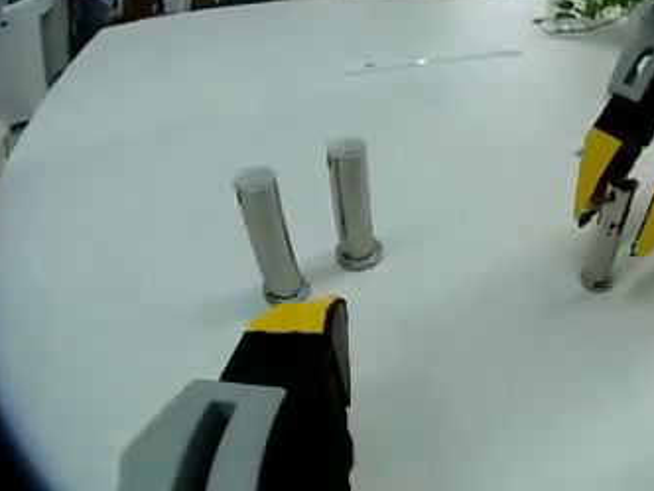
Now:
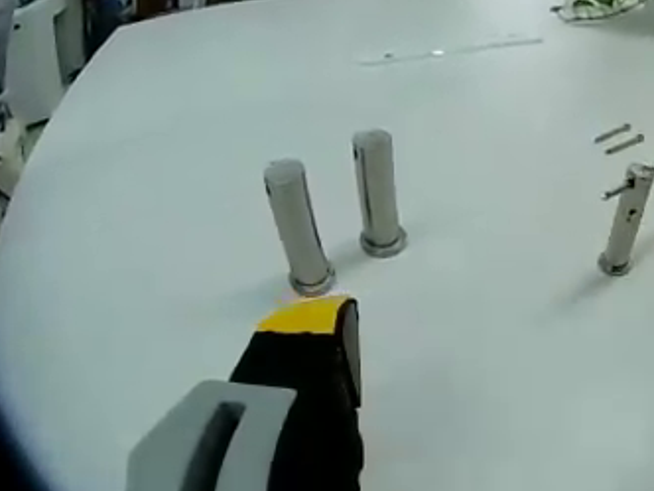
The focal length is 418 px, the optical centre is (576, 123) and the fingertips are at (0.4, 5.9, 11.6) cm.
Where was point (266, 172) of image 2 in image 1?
[238, 180]
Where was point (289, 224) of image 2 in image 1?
[261, 234]
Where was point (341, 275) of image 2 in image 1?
[316, 287]
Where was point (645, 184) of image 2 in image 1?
[625, 197]
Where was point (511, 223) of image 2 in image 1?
[489, 236]
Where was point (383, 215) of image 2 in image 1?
[357, 227]
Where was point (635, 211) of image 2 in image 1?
[615, 225]
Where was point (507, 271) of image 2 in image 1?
[485, 285]
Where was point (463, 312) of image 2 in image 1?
[442, 327]
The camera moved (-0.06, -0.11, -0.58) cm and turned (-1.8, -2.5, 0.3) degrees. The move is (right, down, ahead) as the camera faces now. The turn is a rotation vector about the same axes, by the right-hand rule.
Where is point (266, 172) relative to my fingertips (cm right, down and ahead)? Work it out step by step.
Match in image 1: (238, 180)
Lens distortion: too large to triangulate
Depth ~ 13.6 cm
Right of the camera ~ -12.7 cm
Down from the camera ~ 2.0 cm
From the fingertips = (right, down, depth) - fingertips = (-12.7, 2.0, 13.6) - (0.4, 5.9, 11.6) = (-13.1, -3.9, 2.0) cm
Between the fingers? no
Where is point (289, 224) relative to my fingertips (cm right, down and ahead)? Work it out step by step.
Match in image 1: (261, 234)
Lens distortion: too large to triangulate
Depth ~ 14.4 cm
Right of the camera ~ -12.3 cm
Down from the camera ~ 4.3 cm
From the fingertips = (right, down, depth) - fingertips = (-12.3, 4.3, 14.4) - (0.4, 5.9, 11.6) = (-12.7, -1.6, 2.8) cm
Between the fingers? no
